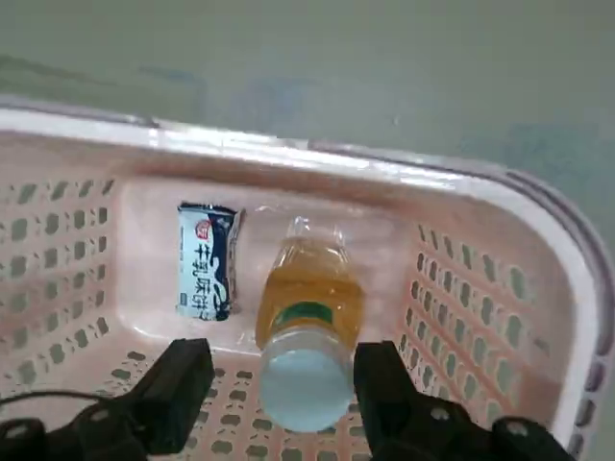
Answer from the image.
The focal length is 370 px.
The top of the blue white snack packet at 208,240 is one inch above the table.
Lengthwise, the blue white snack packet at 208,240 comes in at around three inches.
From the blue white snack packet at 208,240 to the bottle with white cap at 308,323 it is six inches.
